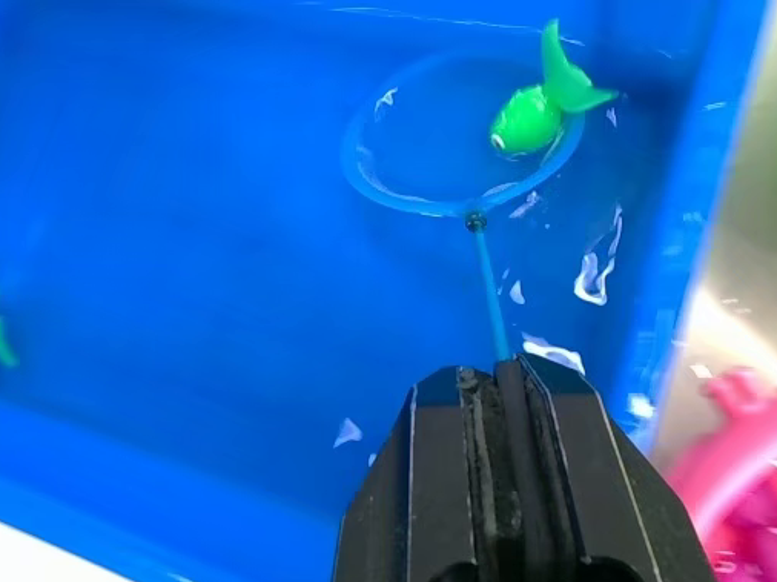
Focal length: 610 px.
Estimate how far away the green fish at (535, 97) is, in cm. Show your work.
Actual span ≈ 3.1 cm
Edge pixels: (490, 136), (574, 66)
Span in the image = √((574 − 490)² + (136 − 66)²) = 109 px
Depth = focal length × actual span ÷ span in the image = 610 × 3.1 ÷ 109 = 17.3 cm
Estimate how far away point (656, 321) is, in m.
0.119
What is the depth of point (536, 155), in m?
0.180
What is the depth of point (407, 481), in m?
0.065
